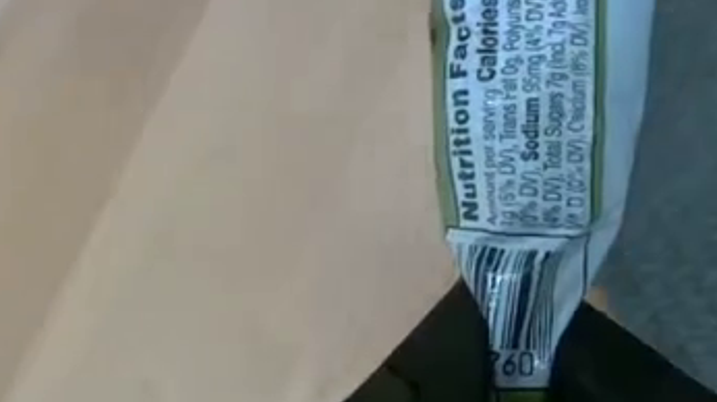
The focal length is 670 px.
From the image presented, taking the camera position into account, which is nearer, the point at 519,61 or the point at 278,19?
the point at 519,61

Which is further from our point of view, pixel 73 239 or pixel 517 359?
pixel 73 239

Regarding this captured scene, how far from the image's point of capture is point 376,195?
5.69 inches

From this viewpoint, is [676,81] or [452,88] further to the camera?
[676,81]

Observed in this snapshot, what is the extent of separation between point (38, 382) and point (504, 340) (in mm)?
126

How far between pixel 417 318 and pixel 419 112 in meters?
0.043

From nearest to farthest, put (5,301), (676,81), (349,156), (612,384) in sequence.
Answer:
(612,384) < (676,81) < (349,156) < (5,301)

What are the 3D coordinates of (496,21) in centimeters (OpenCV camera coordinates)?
(1.7, -2.1, 7.9)

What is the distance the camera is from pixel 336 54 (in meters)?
0.149

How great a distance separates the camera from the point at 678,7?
0.127m

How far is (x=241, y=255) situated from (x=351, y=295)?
27mm

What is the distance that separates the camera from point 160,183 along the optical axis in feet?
0.520

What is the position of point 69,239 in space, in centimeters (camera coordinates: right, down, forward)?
(-6.8, 0.9, 16.4)

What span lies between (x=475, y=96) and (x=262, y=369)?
92 mm

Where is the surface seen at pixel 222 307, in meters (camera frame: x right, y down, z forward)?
(-0.030, 0.024, 0.153)

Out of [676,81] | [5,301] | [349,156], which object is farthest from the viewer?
[5,301]

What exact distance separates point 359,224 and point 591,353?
77mm

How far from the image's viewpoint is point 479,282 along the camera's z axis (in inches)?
3.33

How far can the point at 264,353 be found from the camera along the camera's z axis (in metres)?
0.150

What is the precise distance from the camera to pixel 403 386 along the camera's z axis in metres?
0.069

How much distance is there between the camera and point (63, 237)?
6.49 inches

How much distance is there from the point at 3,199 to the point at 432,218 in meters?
0.106

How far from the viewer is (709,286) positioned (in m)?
0.123
